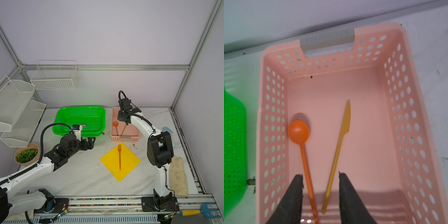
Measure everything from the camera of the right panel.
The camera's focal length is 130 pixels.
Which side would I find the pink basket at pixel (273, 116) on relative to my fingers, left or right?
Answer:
left
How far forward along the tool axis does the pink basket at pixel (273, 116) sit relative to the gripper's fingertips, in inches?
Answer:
5
